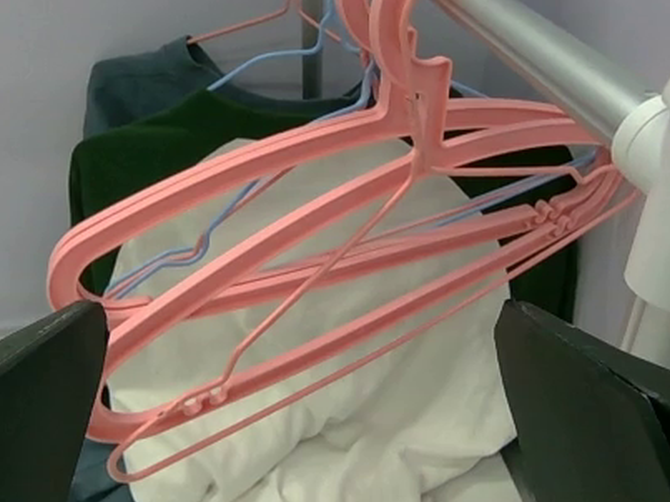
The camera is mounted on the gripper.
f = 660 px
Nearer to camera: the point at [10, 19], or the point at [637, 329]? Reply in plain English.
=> It looks like the point at [637, 329] is nearer.
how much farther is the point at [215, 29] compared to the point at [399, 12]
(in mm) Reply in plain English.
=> About 338 mm.
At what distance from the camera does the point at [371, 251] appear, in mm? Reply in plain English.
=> The depth is 434 mm.
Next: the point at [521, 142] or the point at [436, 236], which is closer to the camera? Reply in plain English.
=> The point at [521, 142].
